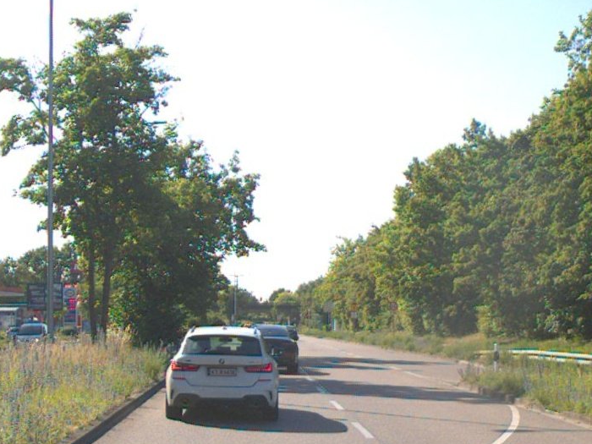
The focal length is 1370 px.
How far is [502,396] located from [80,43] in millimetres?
19268

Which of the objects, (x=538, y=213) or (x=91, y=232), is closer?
(x=91, y=232)

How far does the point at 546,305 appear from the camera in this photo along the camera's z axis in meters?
63.6

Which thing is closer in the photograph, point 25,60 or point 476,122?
point 25,60

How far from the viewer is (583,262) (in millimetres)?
52561

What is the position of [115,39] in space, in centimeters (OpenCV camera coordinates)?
(-558, -537, 4270)

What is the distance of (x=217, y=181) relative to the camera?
6986 cm

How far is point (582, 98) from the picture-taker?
55030mm

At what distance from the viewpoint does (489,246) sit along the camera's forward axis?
70.4m

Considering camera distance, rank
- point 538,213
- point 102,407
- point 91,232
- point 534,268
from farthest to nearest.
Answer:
1. point 534,268
2. point 538,213
3. point 91,232
4. point 102,407

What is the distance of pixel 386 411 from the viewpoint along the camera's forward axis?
79.5ft

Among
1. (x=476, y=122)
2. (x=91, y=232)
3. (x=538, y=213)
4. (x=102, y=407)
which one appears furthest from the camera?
(x=476, y=122)

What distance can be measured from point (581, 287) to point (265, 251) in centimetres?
1900

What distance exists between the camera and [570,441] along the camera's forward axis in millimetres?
18355

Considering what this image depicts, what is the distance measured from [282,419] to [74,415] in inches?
169

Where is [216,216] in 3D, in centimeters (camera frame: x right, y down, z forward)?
(-348, -22, 5989)

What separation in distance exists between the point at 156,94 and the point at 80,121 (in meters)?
3.07

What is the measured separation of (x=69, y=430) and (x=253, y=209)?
53948 millimetres

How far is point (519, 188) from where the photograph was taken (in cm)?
6997

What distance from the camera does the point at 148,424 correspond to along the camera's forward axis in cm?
2009

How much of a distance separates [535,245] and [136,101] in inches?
1020

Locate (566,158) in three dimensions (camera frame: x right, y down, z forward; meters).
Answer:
(10.60, -2.36, 53.86)
